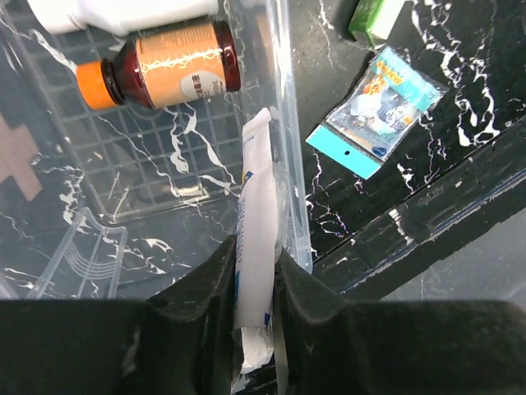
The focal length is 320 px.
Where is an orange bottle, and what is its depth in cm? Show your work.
Pixel: (183, 65)
Endpoints: (79, 87), (235, 53)
Span in the image = √((235 − 79)² + (87 − 53)²) = 160 px
Physical span ≈ 9.8 cm
Depth = focal length × physical span ÷ span in the image = 320 × 9.8 ÷ 160 = 19.6 cm
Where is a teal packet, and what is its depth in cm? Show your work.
Pixel: (360, 133)
Endpoints: (338, 161), (413, 70)
Span in the image = √((413 − 338)² + (161 − 70)²) = 118 px
Physical span ≈ 9.4 cm
Depth = focal length × physical span ÷ span in the image = 320 × 9.4 ÷ 118 = 25.5 cm
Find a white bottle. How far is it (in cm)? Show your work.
Pixel: (119, 16)
Endpoints: (37, 18), (191, 18)
Span in the image = 191 − 37 = 154 px
Physical span ≈ 8.3 cm
Depth = focal length × physical span ÷ span in the image = 320 × 8.3 ÷ 154 = 17.2 cm
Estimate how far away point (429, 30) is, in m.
0.25
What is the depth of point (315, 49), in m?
0.24
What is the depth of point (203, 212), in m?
0.30
